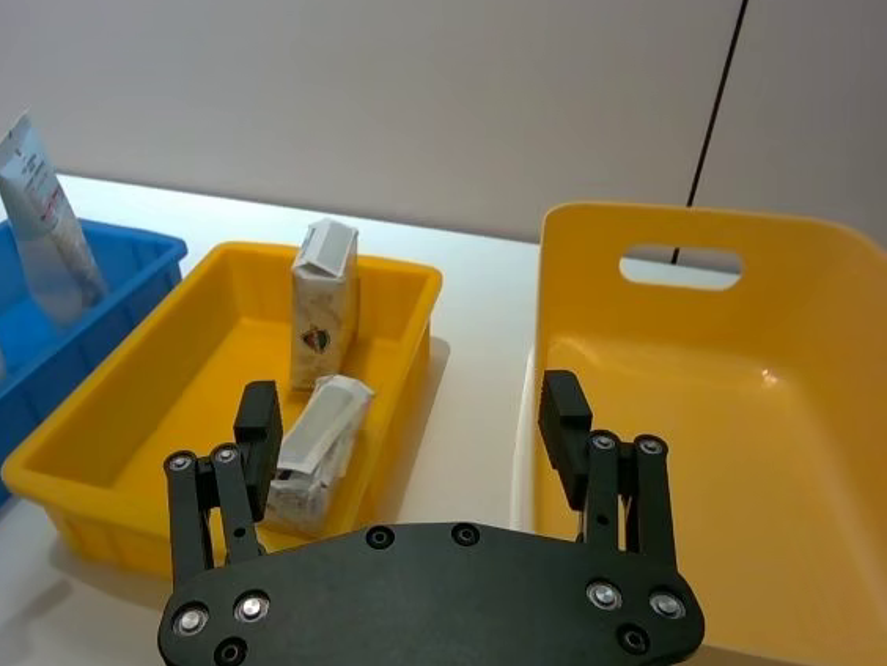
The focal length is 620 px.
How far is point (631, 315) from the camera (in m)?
0.460
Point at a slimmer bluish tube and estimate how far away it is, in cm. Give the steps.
Position in the image: (40, 216)
Edge pixels: (15, 235), (73, 209)
Size in pixels = sqrt((73 - 15)^2 + (235 - 209)^2) = 64 px
Actual size: about 4.6 cm
Distance from the camera = focal length * actual size / size in pixels = 620 * 4.6 / 64 = 44.6 cm
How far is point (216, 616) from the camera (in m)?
0.105
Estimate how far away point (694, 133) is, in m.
0.522
